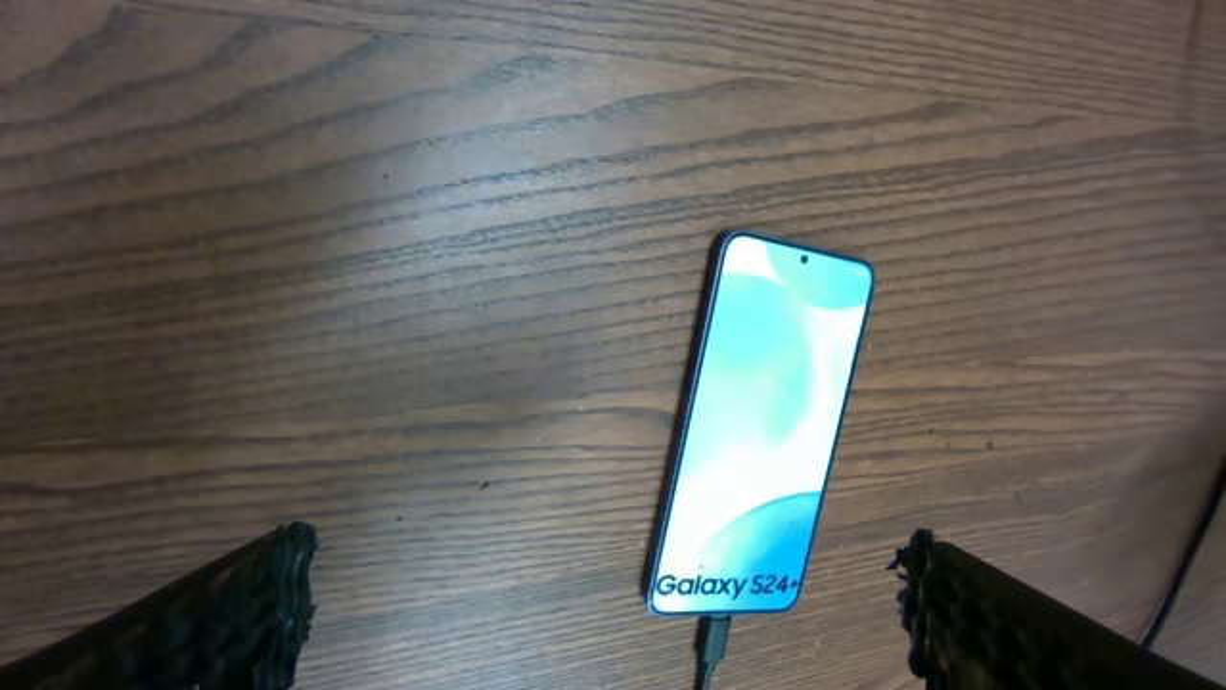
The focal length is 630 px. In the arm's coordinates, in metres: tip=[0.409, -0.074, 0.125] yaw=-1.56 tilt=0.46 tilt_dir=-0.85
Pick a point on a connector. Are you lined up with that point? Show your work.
Connector: at (711, 650)
Going straight down, the gripper lands at: (475, 384)
Gap right in the image ≈ 0.098 m
Gap up in the image ≈ -0.124 m
Image right, in the arm's axes = (cos(yaw), sin(yaw)) = (cos(-1.56), sin(-1.56)) = (0.011, -1.000)
Image up, in the arm's axes = (-sin(yaw), cos(yaw)) = (1.000, 0.011)
Move = gap right * image right + gap up * image up = 0.098 * (0.011, -1.000) + (-0.124) * (1.000, 0.011) = (-0.123, -0.099) m
Goal = tip + move = (0.409, -0.074) + (-0.123, -0.099) = (0.286, -0.173) m
Distance to move = sqrt((-0.123)^2 + (-0.099)^2) = 0.158 m
Lined up (within 0.02 m)? 0.158 >= 0.02, so no
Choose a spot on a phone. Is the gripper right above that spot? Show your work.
Phone: at (763, 430)
Going straight down, the gripper lands at: (475, 384)
Gap right in the image ≈ 0.114 m
Gap up in the image ≈ -0.024 m
Image right, in the arm's axes = (cos(yaw), sin(yaw)) = (cos(-1.56), sin(-1.56)) = (0.011, -1.000)
Image up, in the arm's axes = (-sin(yaw), cos(yaw)) = (1.000, 0.011)
Move = gap right * image right + gap up * image up = 0.114 * (0.011, -1.000) + (-0.024) * (1.000, 0.011) = (-0.023, -0.114) m
Goal = tip + move = (0.409, -0.074) + (-0.023, -0.114) = (0.386, -0.188) m
Distance to move = sqrt((-0.023)^2 + (-0.114)^2) = 0.116 m
Lined up (within 0.02 m)? 0.116 >= 0.02, so no
